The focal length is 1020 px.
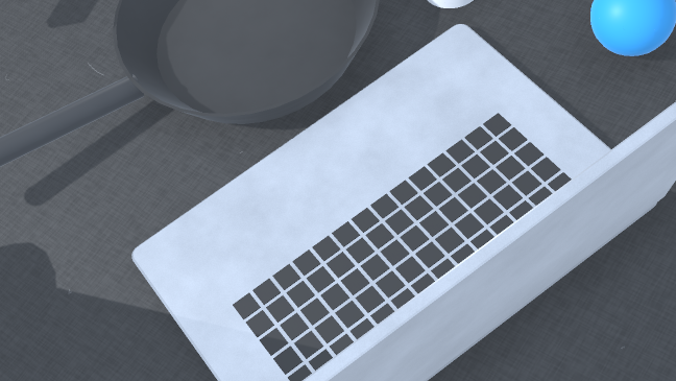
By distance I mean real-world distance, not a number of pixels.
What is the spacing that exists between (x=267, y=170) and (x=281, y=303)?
4.83 inches

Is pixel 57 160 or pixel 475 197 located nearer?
pixel 475 197

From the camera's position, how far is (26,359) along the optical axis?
0.796 m

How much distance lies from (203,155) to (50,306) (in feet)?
0.588

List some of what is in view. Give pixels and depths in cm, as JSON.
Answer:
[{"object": "ball", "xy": [633, 14], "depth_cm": 80.0}, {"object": "pan", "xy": [219, 40], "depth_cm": 93.2}, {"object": "laptop", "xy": [401, 229], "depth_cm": 78.7}]

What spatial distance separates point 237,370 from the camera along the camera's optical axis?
2.456 feet

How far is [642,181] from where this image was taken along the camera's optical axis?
2.127 feet

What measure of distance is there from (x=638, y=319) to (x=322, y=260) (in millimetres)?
235

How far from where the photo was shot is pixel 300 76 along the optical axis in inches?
35.18

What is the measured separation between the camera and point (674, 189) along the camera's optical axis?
0.781m

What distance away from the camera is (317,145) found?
0.842 m

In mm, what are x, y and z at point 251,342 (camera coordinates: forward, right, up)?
(758, -64, -114)

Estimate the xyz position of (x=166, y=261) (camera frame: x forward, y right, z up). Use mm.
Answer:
(808, -137, -56)

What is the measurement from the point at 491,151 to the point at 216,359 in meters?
0.269

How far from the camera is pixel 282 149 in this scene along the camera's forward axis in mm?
846

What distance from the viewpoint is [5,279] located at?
0.839 m
